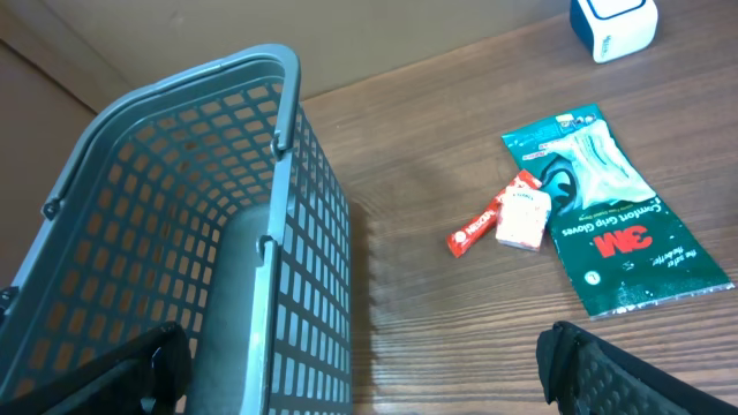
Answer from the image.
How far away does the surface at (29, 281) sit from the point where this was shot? 354 mm.
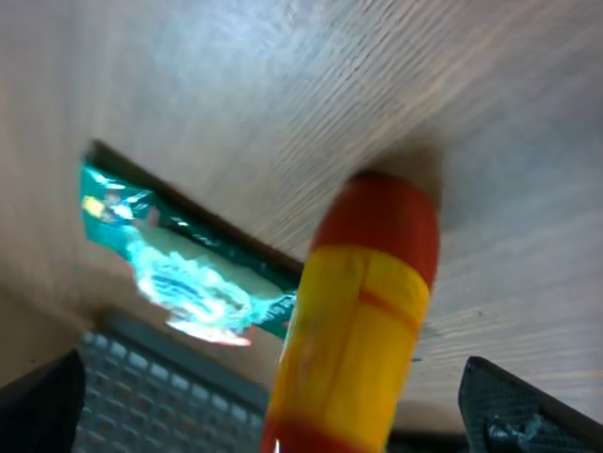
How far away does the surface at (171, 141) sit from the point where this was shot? 241 mm.
